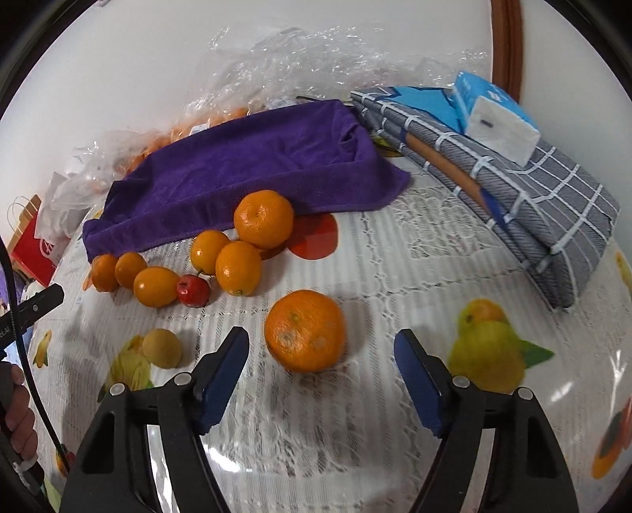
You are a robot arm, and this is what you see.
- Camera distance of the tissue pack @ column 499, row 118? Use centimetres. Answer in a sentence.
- The camera sees the tissue pack @ column 499, row 118 at a depth of 16.4cm.
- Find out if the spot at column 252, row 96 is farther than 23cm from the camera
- yes
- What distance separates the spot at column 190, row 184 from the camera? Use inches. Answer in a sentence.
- Relative to the camera, the spot at column 190, row 184 sits at a depth of 10.3in.
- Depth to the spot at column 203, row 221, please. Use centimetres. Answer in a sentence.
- In camera coordinates, the spot at column 203, row 221 has a depth of 19.1cm.
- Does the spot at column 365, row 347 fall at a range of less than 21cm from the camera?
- yes
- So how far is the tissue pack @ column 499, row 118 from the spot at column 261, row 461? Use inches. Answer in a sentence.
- In the real scene, the tissue pack @ column 499, row 118 and the spot at column 261, row 461 are separated by 13.4in, point to point.
